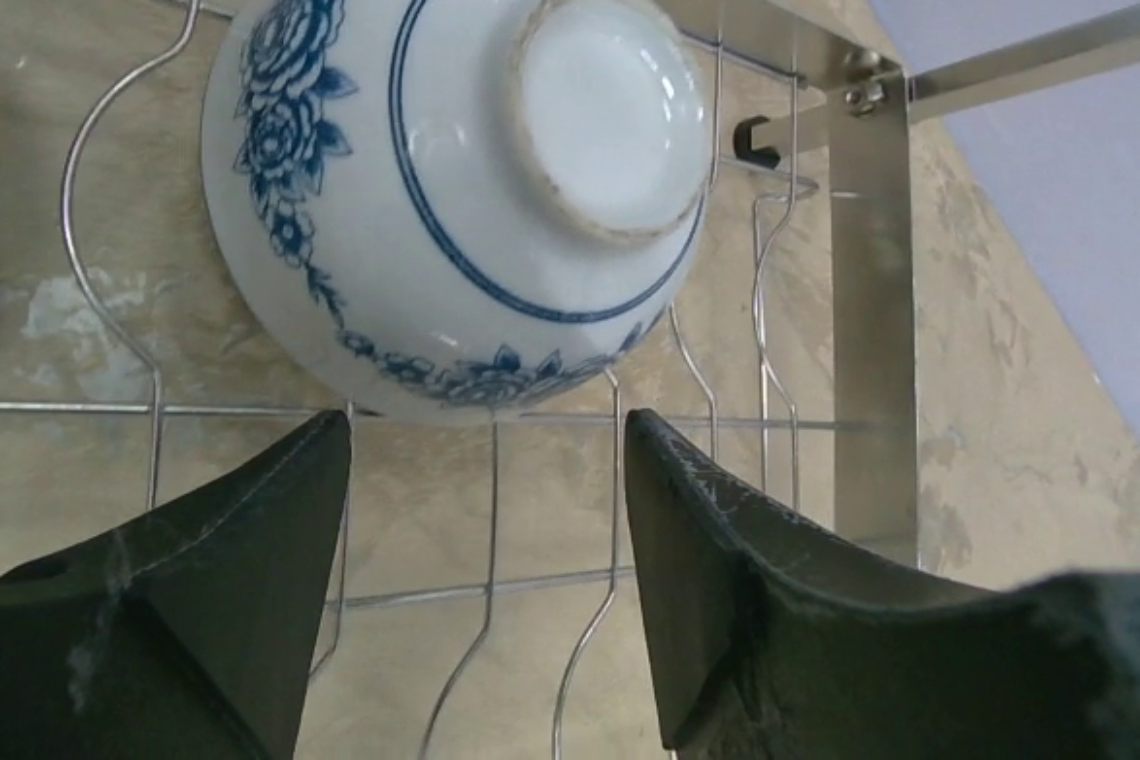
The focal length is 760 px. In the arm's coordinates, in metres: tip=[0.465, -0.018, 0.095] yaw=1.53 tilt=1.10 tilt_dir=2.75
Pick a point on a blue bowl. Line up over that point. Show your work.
Blue bowl: pixel (463, 158)
Going straight down, the gripper lands at: (485, 427)
Gap right in the picture ≈ -0.022 m
Gap up in the picture ≈ 0.042 m
Picture right, in the arm's axes = (cos(yaw), sin(yaw)) = (cos(1.53), sin(1.53)) = (0.041, 0.999)
Picture up, in the arm's axes = (-sin(yaw), cos(yaw)) = (-0.999, 0.041)
Move = gap right × picture right + gap up × picture up = -0.022 × (0.041, 0.999) + 0.042 × (-0.999, 0.041) = (-0.043, -0.020) m
Goal = tip + move = (0.465, -0.018) + (-0.043, -0.020) = (0.422, -0.038) m
Distance to move = √((-0.043)² + (-0.020)²) = 0.047 m
Lined up to begin with (within 0.02 m)? 0.047 ≥ 0.02, so no
